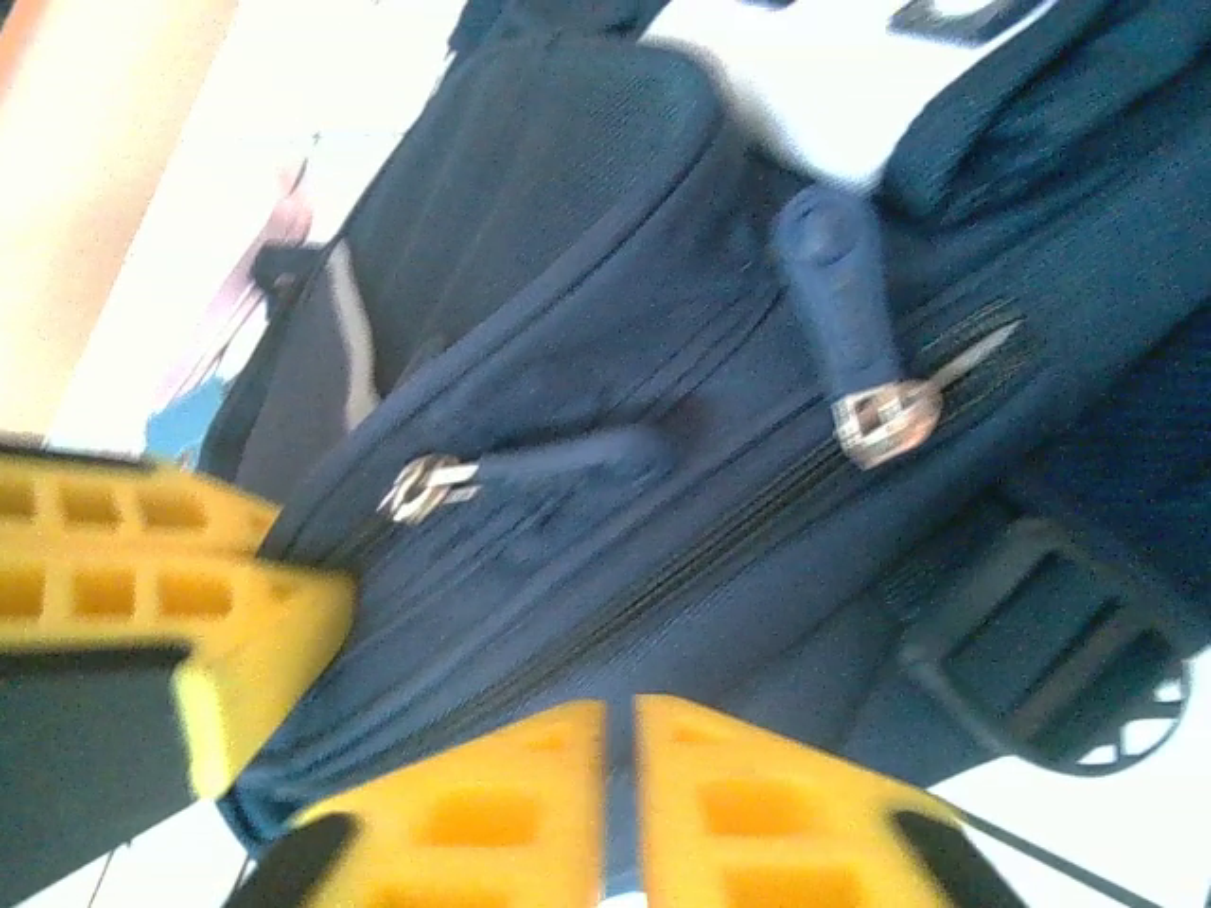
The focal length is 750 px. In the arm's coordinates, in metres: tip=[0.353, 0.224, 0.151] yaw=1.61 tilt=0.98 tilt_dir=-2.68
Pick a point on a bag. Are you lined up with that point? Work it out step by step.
Bag: at (536, 401)
Where the gripper would land if lowered vertically: (887, 755)
Offset right in the picture ≈ -0.016 m
Offset up in the picture ≈ 0.053 m
Picture right, in the arm's axes = (cos(yaw), sin(yaw)) = (cos(1.61), sin(1.61)) = (-0.039, 0.999)
Picture up, in the arm's axes = (-sin(yaw), cos(yaw)) = (-0.999, -0.039)
Move = offset right × picture right + offset up × picture up = -0.016 × (-0.039, 0.999) + 0.053 × (-0.999, -0.039) = (-0.052, -0.018) m
New position = tip + move = (0.353, 0.224) + (-0.052, -0.018) = (0.301, 0.206) m
Length of the move = √((-0.052)² + (-0.018)²) = 0.055 m
Lined up (within 0.02 m)? 0.055 ≥ 0.02, so no
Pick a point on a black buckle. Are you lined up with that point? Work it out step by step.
Black buckle: at (1066, 600)
Where the gripper would land if lowered vertically: (887, 755)
Offset right in the picture ≈ 0.051 m
Offset up in the picture ≈ 0.023 m
Picture right, in the arm's axes = (cos(yaw), sin(yaw)) = (cos(1.61), sin(1.61)) = (-0.039, 0.999)
Picture up, in the arm's axes = (-sin(yaw), cos(yaw)) = (-0.999, -0.039)
Move = offset right × picture right + offset up × picture up = 0.051 × (-0.039, 0.999) + 0.023 × (-0.999, -0.039) = (-0.025, 0.050) m
New position = tip + move = (0.353, 0.224) + (-0.025, 0.050) = (0.328, 0.274) m
Length of the move = √((-0.025)² + 0.050²) = 0.056 m
Lined up (within 0.02 m)? 0.056 ≥ 0.02, so no
